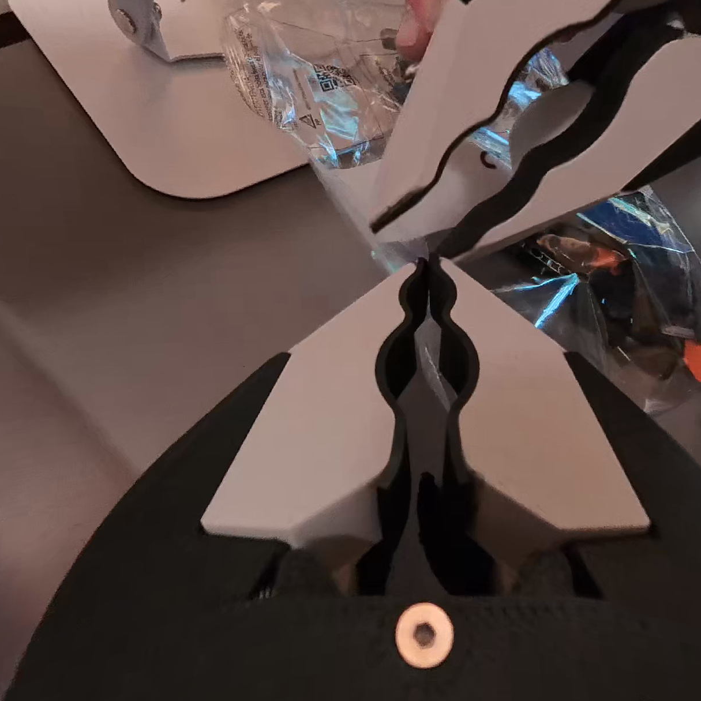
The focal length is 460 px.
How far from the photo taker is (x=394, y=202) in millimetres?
133

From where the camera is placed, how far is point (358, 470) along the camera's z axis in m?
0.07

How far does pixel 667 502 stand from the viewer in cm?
6.2

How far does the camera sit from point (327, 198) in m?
0.22

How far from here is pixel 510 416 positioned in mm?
78

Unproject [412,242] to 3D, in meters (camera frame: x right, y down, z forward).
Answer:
(0.030, -0.049, 0.202)

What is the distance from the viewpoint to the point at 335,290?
0.20 meters

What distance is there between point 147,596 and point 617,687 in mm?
53

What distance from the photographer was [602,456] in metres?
0.07

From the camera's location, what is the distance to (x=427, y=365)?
7.56 inches

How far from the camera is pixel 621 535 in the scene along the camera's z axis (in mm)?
60

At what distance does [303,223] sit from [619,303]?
154 mm

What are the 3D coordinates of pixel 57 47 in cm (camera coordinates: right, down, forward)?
(-13.2, -14.2, 23.0)

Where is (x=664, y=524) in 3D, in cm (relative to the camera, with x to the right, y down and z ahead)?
(4.4, 2.4, 6.0)

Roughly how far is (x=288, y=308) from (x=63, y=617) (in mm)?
142
